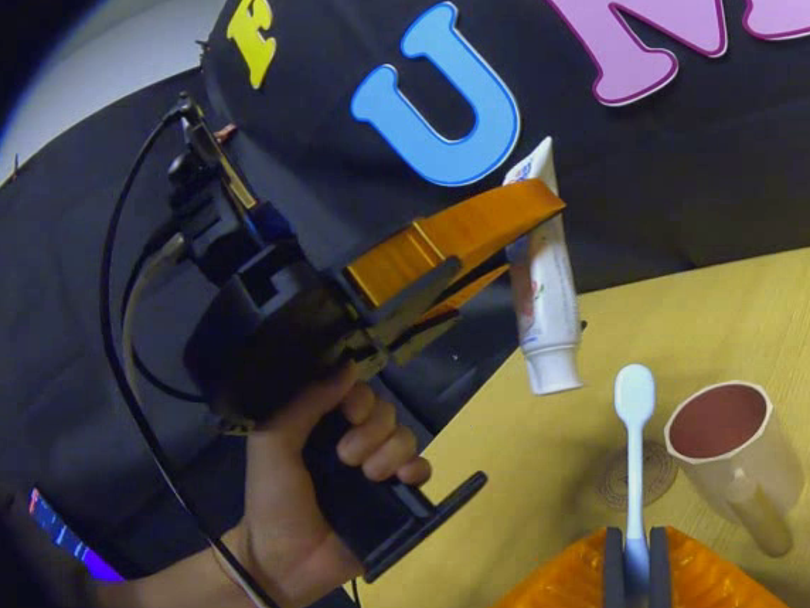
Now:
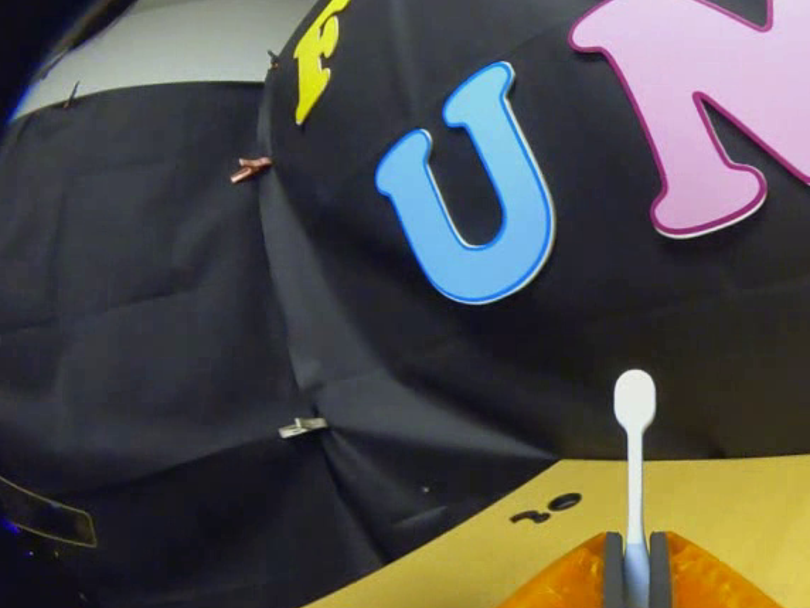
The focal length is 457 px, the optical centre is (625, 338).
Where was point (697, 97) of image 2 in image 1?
[612, 6]
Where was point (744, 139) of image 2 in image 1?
[653, 31]
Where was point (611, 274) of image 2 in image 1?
[573, 142]
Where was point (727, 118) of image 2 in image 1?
[638, 18]
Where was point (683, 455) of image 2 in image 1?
[657, 271]
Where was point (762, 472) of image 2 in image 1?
[725, 275]
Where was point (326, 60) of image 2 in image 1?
[266, 32]
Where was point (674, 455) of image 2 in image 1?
[650, 272]
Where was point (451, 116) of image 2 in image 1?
[409, 50]
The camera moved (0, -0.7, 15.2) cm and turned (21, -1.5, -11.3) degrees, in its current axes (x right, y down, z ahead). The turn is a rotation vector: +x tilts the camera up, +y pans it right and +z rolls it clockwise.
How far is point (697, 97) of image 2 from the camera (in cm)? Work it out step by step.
Match in image 1: (612, 6)
Lens distortion: too large to triangulate
Estimated depth ~ 35.4 cm
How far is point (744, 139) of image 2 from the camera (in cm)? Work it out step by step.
Match in image 1: (653, 31)
Lens distortion: too large to triangulate
Estimated depth ~ 35.3 cm
